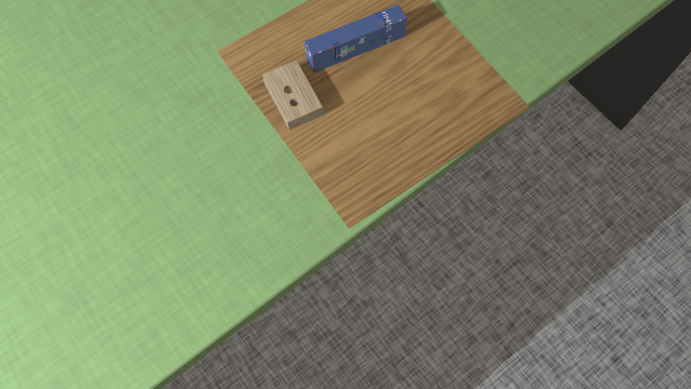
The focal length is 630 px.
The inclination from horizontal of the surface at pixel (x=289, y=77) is 0 degrees.
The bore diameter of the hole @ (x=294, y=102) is 1.1 cm.
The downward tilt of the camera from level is 68 degrees.
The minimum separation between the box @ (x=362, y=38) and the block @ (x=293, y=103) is 1.6 cm.
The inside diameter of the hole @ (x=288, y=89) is 1.2 cm.
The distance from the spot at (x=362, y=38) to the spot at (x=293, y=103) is 12.0 cm.
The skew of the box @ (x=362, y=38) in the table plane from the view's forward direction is 64 degrees.
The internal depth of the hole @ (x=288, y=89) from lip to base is 0.6 cm.
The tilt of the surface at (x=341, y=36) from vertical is 89 degrees.
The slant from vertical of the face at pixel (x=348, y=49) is 0 degrees.
